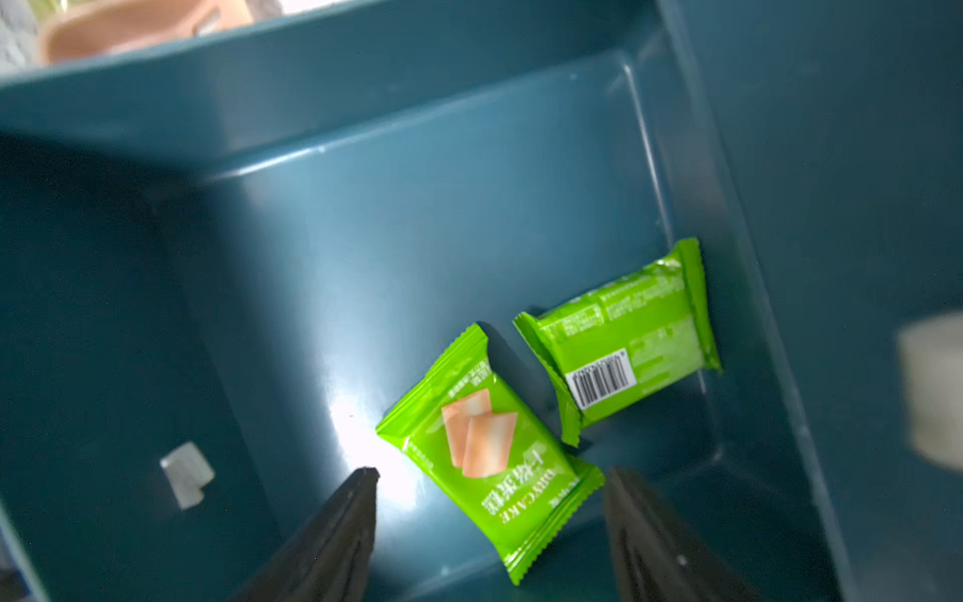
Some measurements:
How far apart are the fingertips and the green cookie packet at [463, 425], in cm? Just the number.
4.0

